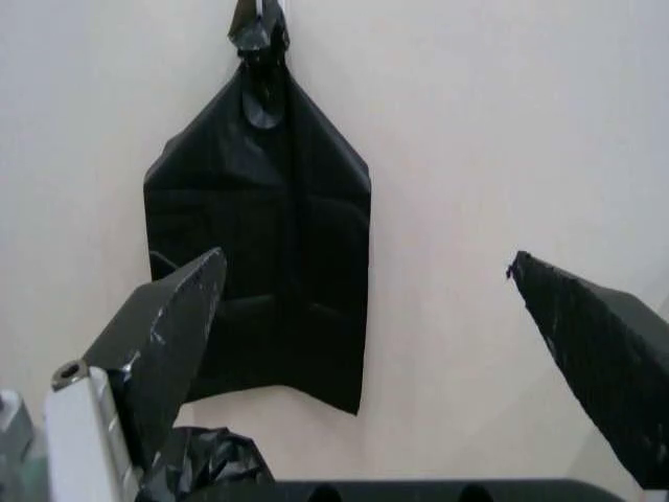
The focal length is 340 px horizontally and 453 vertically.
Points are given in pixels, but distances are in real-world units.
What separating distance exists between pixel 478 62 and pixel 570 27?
0.363ft

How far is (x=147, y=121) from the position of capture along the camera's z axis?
474 millimetres

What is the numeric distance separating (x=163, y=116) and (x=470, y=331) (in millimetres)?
492

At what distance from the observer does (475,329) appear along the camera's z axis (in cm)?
48.8

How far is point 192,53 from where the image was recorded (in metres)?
0.453

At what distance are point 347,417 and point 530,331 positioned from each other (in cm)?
28.5

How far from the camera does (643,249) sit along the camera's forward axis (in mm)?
447

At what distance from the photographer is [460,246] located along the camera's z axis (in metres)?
0.468

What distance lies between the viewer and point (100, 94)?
0.473 m

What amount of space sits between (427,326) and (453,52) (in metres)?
0.278

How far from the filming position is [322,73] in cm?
44.3

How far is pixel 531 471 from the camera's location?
518 millimetres

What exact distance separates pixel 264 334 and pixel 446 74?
36.5cm

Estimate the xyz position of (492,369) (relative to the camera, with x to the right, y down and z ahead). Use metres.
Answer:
(0.239, 0.130, 0.496)

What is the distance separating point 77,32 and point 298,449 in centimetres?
55.5

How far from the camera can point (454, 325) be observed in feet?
1.605

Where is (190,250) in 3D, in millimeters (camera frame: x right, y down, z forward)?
(-188, -1, 455)

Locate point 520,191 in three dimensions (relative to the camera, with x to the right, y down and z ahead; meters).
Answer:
(0.252, -0.060, 0.448)
